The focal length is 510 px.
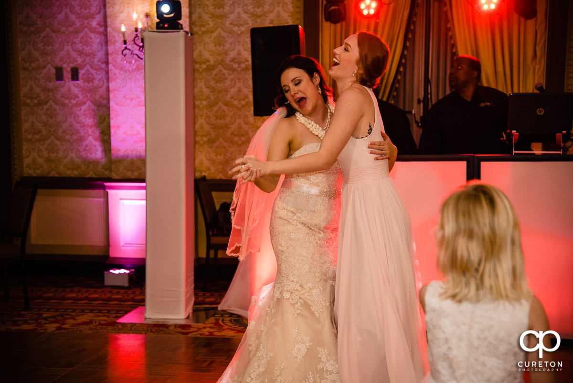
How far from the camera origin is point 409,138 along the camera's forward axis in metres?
4.72

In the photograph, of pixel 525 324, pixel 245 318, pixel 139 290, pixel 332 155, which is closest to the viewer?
pixel 525 324

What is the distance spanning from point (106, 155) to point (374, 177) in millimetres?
4695

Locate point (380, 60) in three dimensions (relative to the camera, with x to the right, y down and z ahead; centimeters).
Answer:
(42, -58, 226)

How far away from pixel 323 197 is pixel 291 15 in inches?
150

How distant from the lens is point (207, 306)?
15.1 feet

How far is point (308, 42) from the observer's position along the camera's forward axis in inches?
223

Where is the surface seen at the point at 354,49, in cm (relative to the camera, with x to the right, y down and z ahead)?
(30, -62, 226)

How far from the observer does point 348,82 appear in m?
2.31

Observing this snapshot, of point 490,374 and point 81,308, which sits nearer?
point 490,374

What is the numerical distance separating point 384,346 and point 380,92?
3953mm

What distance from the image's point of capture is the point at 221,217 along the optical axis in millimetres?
5258

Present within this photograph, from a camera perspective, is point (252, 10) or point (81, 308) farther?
point (252, 10)

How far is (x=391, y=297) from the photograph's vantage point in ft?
7.00

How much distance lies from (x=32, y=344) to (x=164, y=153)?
165 centimetres

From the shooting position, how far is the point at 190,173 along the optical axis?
13.5 feet

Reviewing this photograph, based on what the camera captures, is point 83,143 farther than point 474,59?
Yes

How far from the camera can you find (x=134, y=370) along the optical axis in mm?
3113

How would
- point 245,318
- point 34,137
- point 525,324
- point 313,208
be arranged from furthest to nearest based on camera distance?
point 34,137 → point 245,318 → point 313,208 → point 525,324

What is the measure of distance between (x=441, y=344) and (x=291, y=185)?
1.30 meters

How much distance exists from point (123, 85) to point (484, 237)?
5.24 meters

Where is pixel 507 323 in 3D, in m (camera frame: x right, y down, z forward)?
(0.55, 0.33, 1.27)

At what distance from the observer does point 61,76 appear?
6191 millimetres
